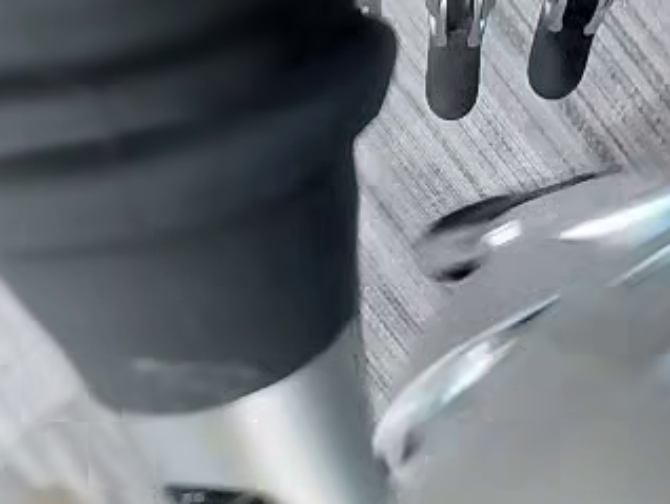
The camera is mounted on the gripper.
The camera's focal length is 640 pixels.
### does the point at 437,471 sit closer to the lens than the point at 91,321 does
no

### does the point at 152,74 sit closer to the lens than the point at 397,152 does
yes

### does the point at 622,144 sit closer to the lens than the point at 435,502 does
no

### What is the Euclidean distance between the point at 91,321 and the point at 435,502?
157 mm

